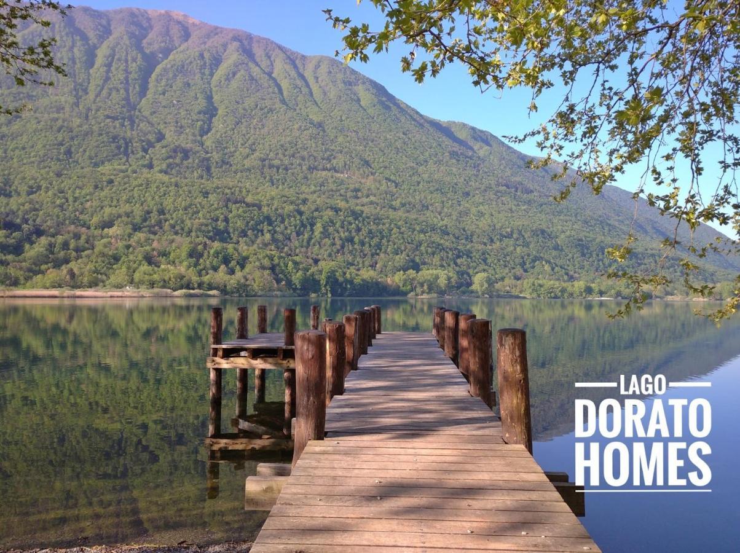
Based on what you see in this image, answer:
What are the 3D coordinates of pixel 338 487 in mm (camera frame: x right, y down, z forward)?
(-227, 1514, 4414)

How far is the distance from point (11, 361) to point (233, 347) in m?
19.7

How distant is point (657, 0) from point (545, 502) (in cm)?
560

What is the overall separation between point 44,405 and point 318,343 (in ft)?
53.7

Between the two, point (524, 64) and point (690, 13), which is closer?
point (690, 13)

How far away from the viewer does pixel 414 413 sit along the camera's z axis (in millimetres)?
6863

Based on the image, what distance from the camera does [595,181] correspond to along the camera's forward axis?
7.38 metres

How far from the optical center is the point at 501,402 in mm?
5898

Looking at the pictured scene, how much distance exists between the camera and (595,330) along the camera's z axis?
2223 inches

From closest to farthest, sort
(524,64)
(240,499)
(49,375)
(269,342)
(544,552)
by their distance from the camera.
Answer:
(544,552)
(524,64)
(240,499)
(269,342)
(49,375)

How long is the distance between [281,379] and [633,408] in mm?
13131

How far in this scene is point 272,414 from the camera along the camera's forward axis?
1673 centimetres

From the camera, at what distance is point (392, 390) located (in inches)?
328

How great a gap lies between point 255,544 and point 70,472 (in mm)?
10249

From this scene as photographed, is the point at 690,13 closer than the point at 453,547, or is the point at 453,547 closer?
the point at 453,547

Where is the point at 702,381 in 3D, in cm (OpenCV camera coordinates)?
(1525, 481, 2827)

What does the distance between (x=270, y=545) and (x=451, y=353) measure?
905 cm

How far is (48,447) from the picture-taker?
46.1 feet

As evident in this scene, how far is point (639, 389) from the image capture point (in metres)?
26.5

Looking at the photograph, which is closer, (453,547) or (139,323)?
(453,547)

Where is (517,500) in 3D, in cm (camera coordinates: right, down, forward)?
(102, 154, 424)

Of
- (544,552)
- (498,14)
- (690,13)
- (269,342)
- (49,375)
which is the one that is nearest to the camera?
(544,552)

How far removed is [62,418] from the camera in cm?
1708
